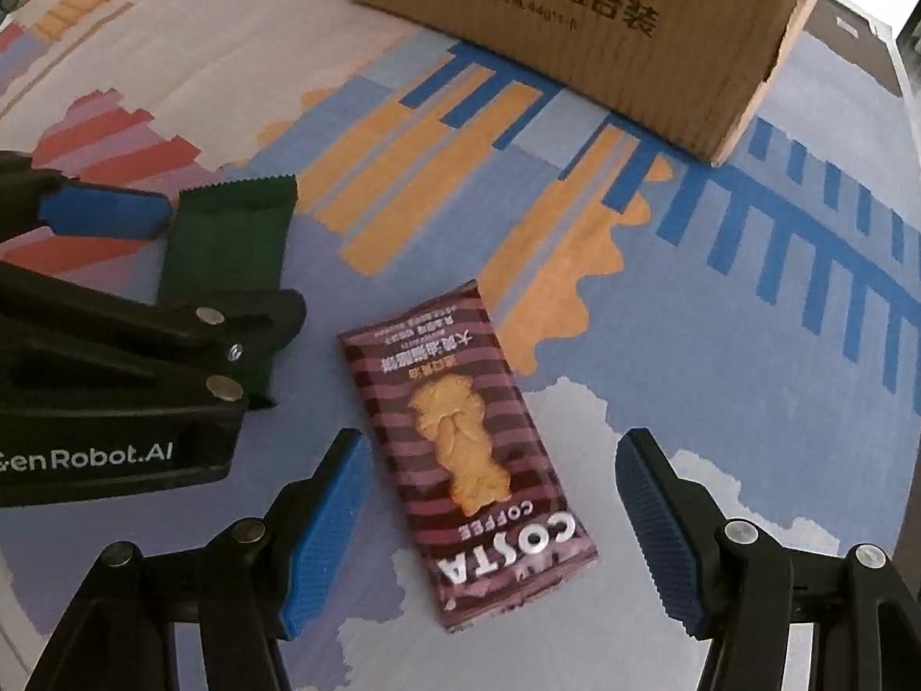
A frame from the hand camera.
Q1. What's the camera depth reading for the maroon Costa Coffee biscuit packet seen at (497,534)? No need to be exact.
A1. 12 cm

Q2. 3 cm: is the maroon Costa Coffee biscuit packet seen at (497,534) wider than that? Answer yes or no.
A2. yes

